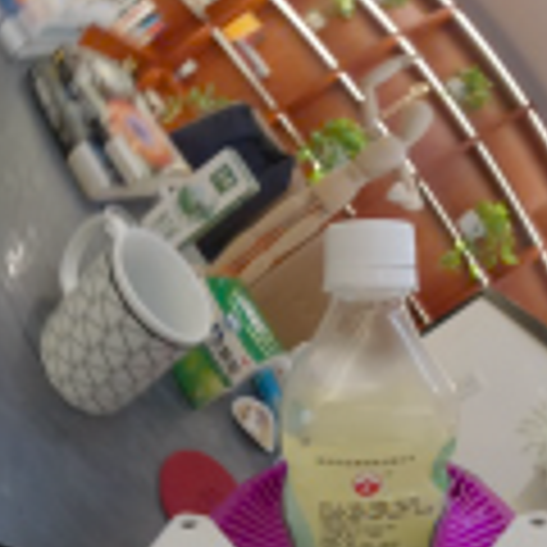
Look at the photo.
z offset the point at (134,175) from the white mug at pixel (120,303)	213 millimeters.
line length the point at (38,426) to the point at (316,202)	324 millimeters.
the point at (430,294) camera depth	2404 millimeters.
